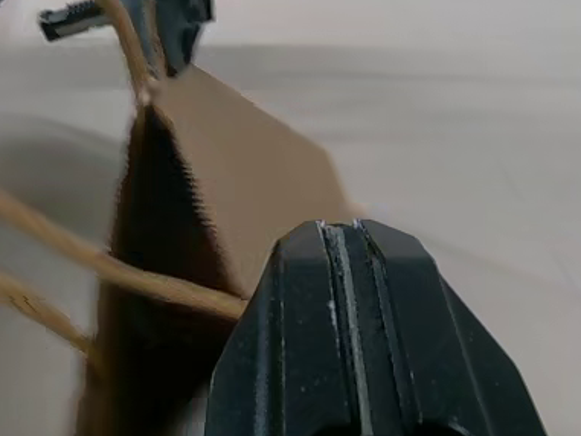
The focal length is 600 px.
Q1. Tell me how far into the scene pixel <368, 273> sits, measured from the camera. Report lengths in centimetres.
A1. 7.3

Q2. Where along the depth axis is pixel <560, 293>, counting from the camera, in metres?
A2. 0.324

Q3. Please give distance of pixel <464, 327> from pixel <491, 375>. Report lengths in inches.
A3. 0.3

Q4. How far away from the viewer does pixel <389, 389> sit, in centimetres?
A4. 6.1

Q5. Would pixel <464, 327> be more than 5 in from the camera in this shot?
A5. no

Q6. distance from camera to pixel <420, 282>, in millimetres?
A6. 72

